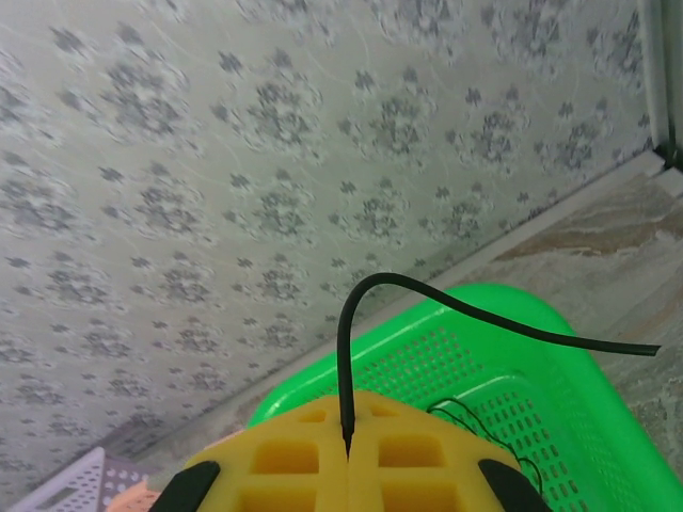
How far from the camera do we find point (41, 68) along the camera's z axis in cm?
23.4

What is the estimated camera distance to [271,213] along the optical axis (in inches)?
13.45

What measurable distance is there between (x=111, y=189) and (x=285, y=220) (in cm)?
13.0

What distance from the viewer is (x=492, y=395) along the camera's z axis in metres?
0.33

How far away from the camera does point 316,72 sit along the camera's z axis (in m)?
0.27

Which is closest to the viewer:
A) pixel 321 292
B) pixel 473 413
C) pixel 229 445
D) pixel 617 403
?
pixel 229 445

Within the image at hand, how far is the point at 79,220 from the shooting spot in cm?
30.7

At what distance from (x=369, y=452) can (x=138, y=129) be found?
27.1 cm

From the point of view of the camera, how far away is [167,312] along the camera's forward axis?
39.8cm

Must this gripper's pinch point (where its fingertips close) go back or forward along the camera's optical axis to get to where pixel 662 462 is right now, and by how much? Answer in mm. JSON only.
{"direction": "forward", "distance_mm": 93}

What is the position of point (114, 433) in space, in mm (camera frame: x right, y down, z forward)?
(-297, 230, 537)

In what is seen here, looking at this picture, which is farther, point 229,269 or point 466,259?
point 466,259

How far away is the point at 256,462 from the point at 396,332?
0.24 metres

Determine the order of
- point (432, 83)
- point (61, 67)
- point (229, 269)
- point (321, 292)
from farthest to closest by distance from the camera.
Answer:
point (321, 292)
point (229, 269)
point (432, 83)
point (61, 67)

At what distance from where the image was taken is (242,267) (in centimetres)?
37.7

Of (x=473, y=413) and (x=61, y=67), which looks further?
(x=473, y=413)

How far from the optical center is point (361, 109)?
0.29 meters

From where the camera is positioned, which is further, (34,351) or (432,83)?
(34,351)

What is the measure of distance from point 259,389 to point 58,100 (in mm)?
372

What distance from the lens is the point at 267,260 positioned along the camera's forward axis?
0.38 metres

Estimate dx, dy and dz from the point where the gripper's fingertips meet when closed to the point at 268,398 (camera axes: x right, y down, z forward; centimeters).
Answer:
(-6.2, 8.1, 24.7)

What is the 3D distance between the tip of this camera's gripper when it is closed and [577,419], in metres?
0.21

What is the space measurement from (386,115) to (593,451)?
0.821ft

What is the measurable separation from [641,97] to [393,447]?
1.287 feet

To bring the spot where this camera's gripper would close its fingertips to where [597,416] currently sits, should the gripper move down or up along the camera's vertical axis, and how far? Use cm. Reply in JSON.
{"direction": "down", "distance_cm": 4.6}

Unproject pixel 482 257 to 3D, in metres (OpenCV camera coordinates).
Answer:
(0.139, 0.001, 0.413)

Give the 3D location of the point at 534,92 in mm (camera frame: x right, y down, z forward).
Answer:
(145, -125, 313)
